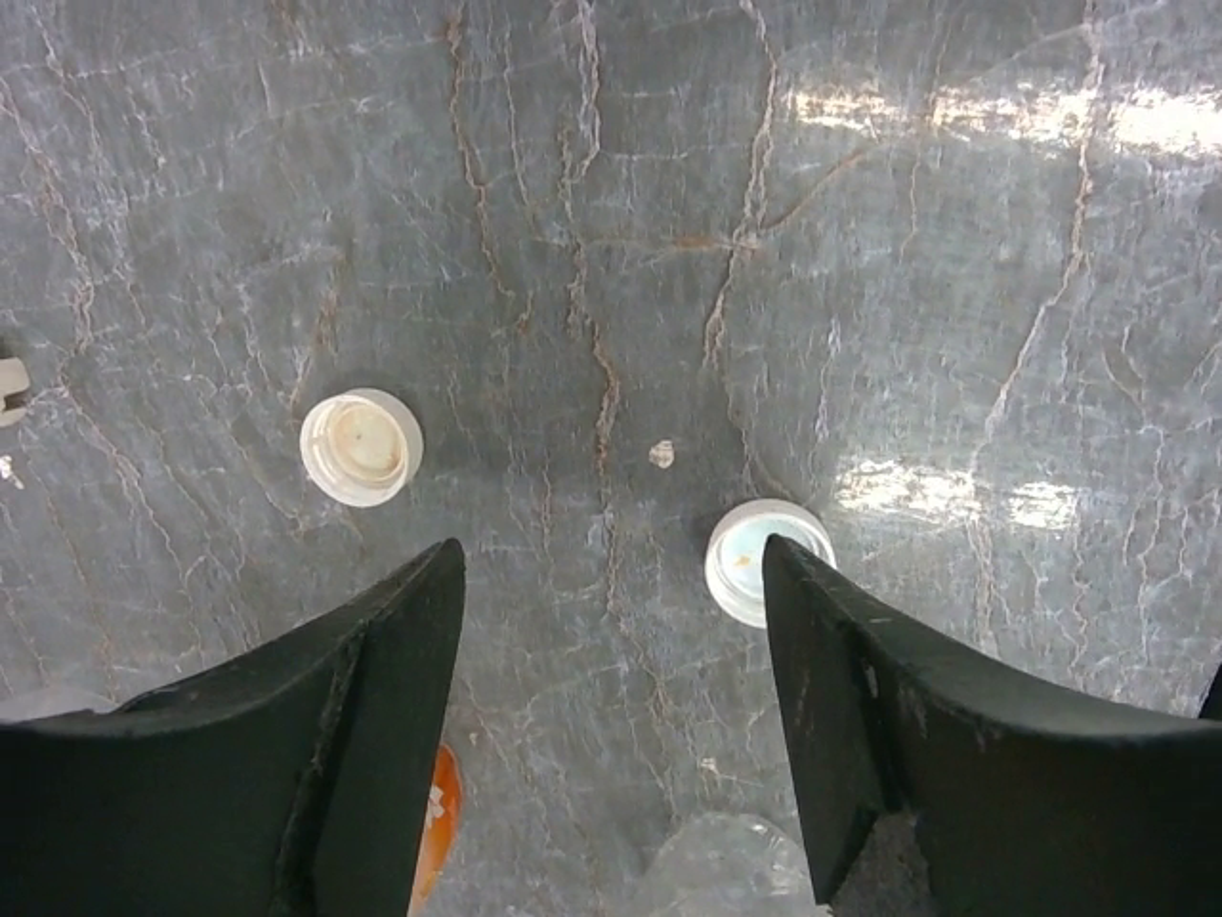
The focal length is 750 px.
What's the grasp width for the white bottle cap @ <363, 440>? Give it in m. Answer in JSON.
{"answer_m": 0.032}
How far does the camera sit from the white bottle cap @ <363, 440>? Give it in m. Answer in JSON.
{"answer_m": 0.202}
